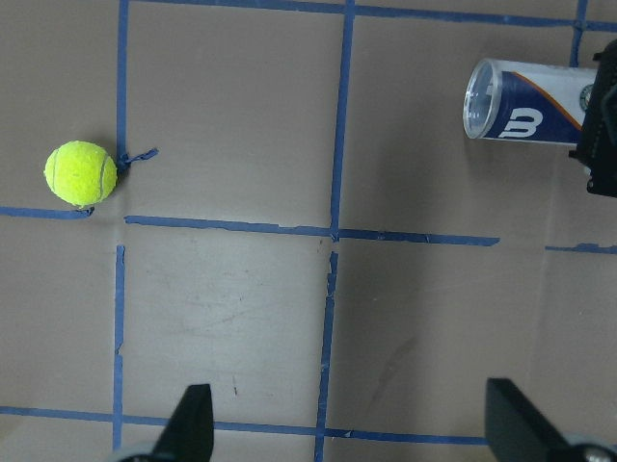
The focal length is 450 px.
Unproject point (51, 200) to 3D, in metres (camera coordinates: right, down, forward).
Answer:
(-0.292, -0.033, 0.498)

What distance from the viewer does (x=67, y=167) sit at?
0.44 meters

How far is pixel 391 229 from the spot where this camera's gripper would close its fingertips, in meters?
0.35

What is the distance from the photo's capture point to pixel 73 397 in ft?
1.73

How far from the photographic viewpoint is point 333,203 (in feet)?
1.63

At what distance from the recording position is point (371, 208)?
497mm

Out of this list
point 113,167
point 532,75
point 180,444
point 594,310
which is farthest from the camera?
point 594,310

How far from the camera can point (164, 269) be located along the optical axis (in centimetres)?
50.7

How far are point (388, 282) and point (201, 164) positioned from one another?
24.8cm

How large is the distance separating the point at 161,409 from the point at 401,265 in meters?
0.33

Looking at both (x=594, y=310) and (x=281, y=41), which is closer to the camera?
(x=281, y=41)

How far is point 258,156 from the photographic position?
491 millimetres

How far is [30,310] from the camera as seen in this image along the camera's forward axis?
51.4 centimetres

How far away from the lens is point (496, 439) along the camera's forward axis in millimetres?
137

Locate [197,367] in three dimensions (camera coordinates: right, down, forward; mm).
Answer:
(-135, 160, 521)

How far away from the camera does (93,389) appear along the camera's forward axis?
0.53 m

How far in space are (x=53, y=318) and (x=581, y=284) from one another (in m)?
0.61

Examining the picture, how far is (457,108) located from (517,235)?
0.514 feet

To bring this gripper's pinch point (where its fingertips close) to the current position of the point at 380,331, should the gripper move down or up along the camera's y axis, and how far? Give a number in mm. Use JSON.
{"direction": "down", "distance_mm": 59}

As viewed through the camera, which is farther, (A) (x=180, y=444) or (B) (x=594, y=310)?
(B) (x=594, y=310)

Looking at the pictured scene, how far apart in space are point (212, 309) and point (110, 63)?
29.2 cm

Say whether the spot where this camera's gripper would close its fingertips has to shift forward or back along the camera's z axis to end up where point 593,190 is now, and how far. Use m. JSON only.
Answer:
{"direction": "forward", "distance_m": 0.238}

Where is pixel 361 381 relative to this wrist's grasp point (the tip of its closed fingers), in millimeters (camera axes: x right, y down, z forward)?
(45, 119, 361)

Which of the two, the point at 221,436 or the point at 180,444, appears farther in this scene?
the point at 221,436

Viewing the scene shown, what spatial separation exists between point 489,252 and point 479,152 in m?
0.11

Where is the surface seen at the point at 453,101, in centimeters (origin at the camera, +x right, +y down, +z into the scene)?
(15.2, -13.9, 48.2)

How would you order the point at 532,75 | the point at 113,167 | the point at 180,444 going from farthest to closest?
the point at 113,167 > the point at 532,75 > the point at 180,444
